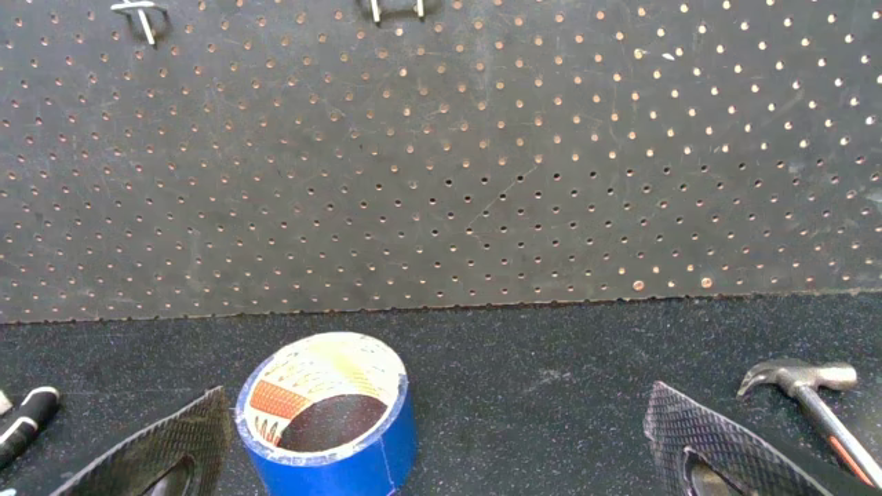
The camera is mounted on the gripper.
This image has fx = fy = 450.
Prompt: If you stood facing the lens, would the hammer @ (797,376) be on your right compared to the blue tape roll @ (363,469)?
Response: no

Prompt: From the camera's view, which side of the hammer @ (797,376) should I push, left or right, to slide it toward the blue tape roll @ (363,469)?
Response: right

